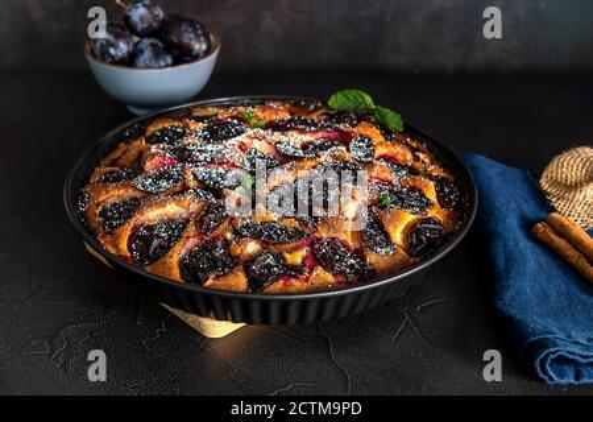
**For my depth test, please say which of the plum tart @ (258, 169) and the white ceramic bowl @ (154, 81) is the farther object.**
The white ceramic bowl.

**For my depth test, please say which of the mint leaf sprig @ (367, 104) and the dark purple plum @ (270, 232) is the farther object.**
The mint leaf sprig.

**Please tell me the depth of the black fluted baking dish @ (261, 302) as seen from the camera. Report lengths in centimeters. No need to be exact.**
70 centimeters.

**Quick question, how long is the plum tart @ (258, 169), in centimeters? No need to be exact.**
27 centimeters.

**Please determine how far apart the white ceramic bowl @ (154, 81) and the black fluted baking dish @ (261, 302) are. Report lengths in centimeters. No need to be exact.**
32 centimeters.

